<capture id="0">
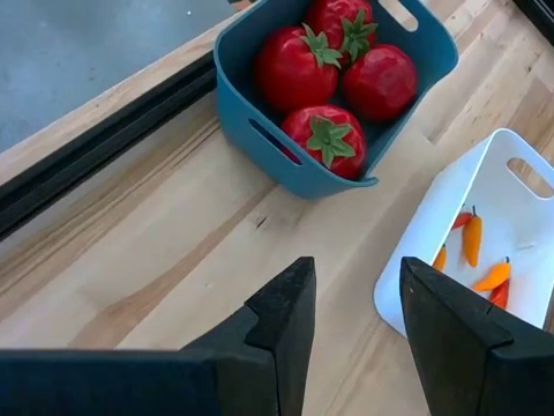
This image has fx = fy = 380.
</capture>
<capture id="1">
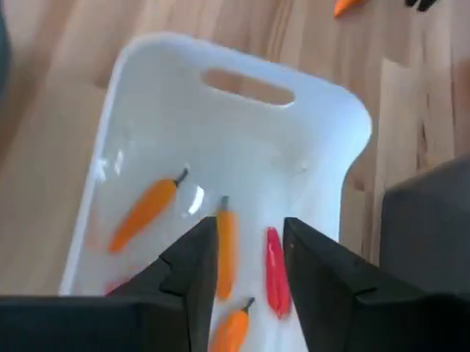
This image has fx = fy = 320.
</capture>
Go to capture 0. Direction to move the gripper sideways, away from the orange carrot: left.
